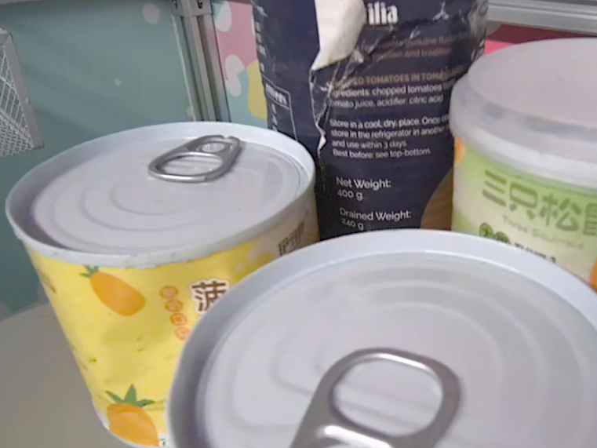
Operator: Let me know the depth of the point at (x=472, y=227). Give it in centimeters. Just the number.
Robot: 11.2
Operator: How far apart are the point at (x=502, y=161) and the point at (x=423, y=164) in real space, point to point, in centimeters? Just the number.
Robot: 6.0
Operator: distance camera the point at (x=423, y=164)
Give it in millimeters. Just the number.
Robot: 158
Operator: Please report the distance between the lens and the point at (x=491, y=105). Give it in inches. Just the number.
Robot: 4.1
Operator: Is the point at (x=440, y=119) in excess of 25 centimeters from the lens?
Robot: nope
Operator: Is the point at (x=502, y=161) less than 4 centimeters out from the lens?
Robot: nope
